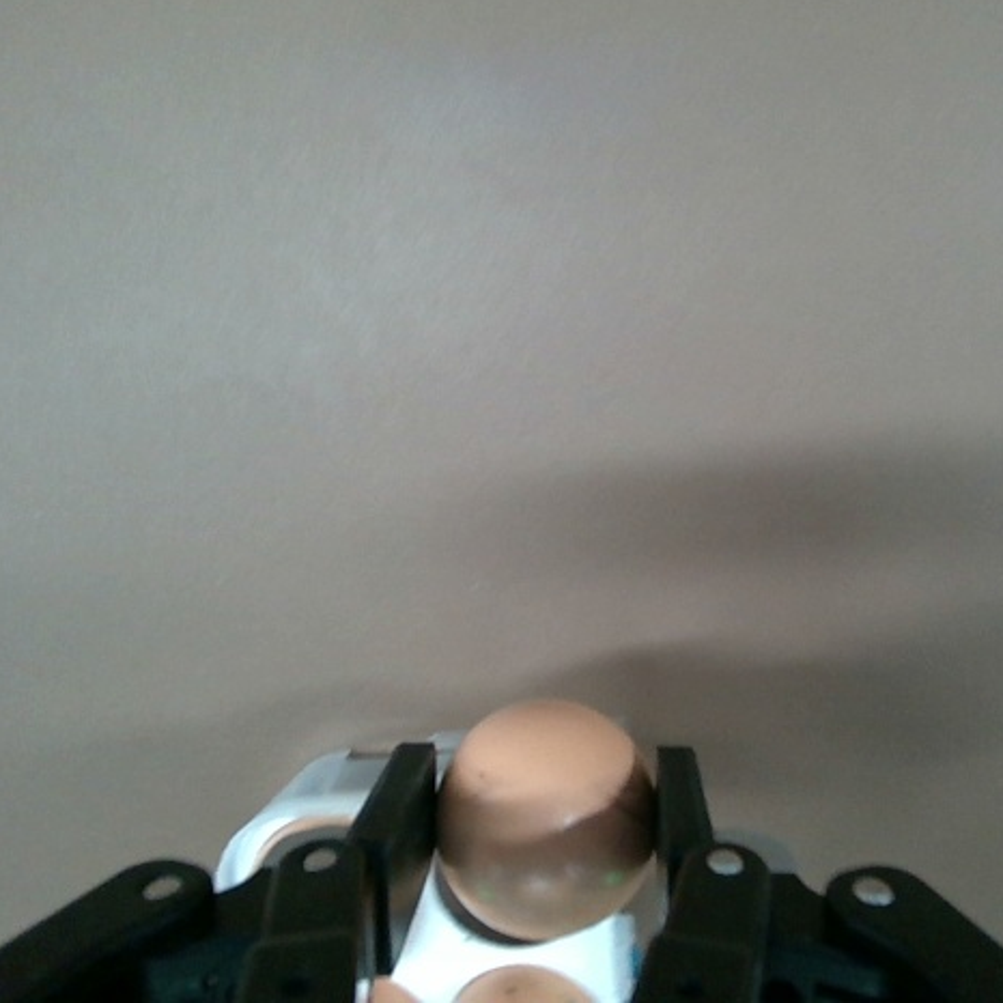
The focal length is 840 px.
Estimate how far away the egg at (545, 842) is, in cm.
14.2
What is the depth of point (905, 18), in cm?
21.4
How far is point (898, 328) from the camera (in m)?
0.225
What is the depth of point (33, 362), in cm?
23.2
